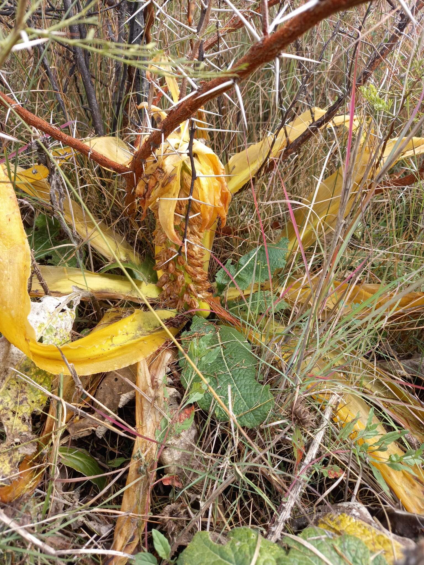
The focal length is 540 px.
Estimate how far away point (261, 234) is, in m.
0.936
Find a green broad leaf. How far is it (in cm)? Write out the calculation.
Pixel: (224, 372)
Edges: (192, 323), (259, 424)
Size in the image = √((259 - 192)² + (424 - 323)²) = 121 px
True size ≈ 16.3 cm
Depth = focal length × true size / size in the image = 540 × 16.3 / 121 = 72.7 cm
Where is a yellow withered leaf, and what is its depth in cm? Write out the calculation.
Pixel: (91, 284)
Edges: (33, 277), (160, 292)
Size in the image = √((160 - 33)² + (292 - 277)²) = 128 px
True size ≈ 19.6 cm
Depth = focal length × true size / size in the image = 540 × 19.6 / 128 = 82.7 cm
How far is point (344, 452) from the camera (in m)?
0.690
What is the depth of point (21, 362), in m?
0.730
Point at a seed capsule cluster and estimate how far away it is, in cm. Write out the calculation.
Pixel: (181, 263)
Edges: (179, 202), (183, 307)
Size in the image = √((183 - 179)² + (307 - 202)²) = 105 px
True size ≈ 15.9 cm
Depth = focal length × true size / size in the image = 540 × 15.9 / 105 = 81.8 cm
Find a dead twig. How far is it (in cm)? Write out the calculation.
Pixel: (301, 482)
Edges: (272, 540), (337, 395)
Size in the image = √((337 - 272)² + (540 - 395)²) = 159 px
True size ≈ 18.7 cm
Depth = focal length × true size / size in the image = 540 × 18.7 / 159 = 63.5 cm
